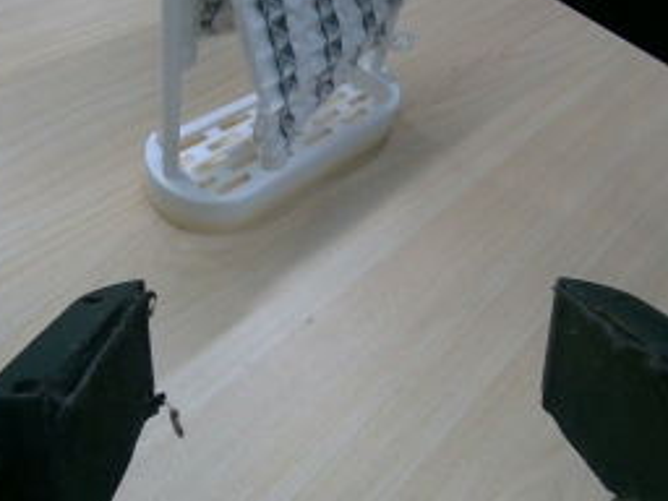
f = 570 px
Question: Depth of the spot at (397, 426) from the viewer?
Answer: 24.1 centimetres

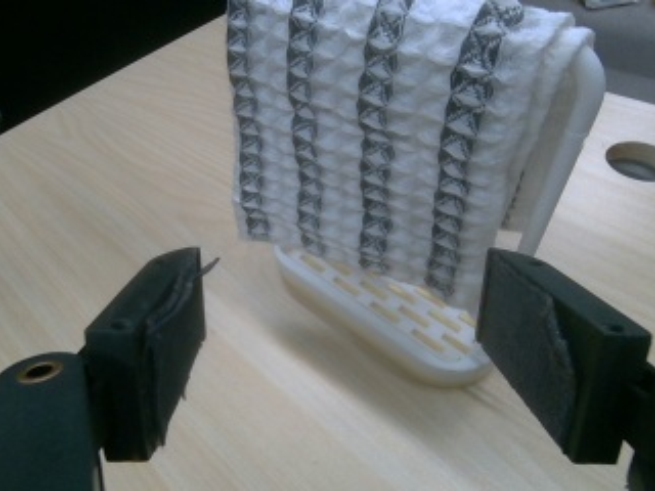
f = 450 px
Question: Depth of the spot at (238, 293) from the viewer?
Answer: 31.5 centimetres

